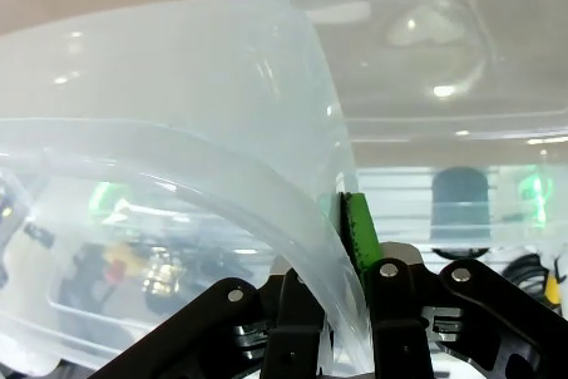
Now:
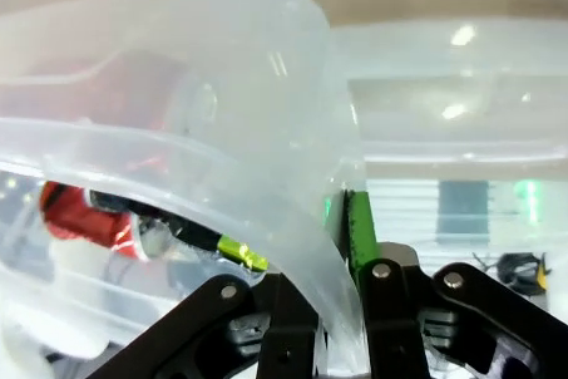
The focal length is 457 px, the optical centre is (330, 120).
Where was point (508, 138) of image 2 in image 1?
[514, 109]
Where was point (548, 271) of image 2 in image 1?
[562, 278]
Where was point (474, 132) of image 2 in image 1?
[473, 102]
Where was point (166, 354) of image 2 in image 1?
on the gripper
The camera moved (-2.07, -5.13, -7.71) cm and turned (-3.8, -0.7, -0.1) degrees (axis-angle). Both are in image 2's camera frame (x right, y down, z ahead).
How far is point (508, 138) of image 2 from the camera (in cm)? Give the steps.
Same point in image 1: (514, 109)
Lens distortion: too large to triangulate
Depth: about 43.8 cm
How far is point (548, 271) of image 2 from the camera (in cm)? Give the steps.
Same point in image 1: (562, 278)
Lens distortion: too large to triangulate
Depth: about 52.1 cm
